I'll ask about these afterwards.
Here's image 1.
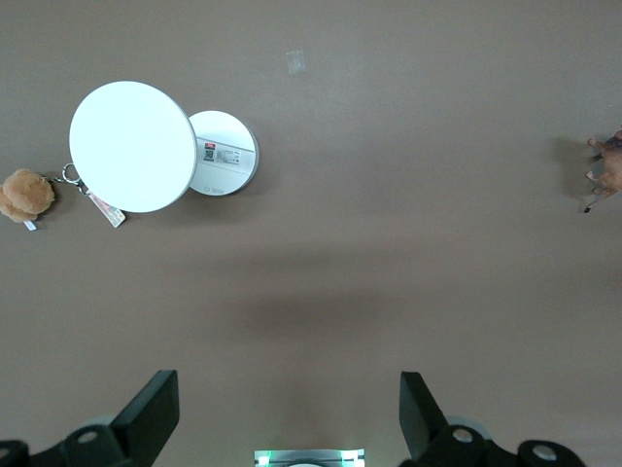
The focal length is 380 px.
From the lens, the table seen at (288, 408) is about 645 mm away.
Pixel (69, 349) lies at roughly 619 mm from the camera.
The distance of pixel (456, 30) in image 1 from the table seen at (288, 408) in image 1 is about 645 mm.
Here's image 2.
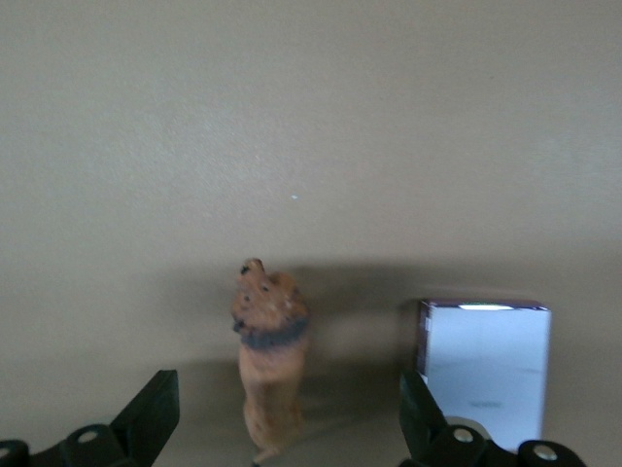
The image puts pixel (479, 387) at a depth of 218 mm.
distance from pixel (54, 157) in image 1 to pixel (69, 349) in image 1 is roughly 313 mm
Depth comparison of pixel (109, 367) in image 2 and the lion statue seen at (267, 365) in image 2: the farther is pixel (109, 367) in image 2.
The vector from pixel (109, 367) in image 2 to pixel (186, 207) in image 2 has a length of 100 mm.
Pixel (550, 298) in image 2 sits 230 mm from the camera.
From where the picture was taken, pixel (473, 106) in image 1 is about 548 mm away.
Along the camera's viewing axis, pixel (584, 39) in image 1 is 530 mm out.
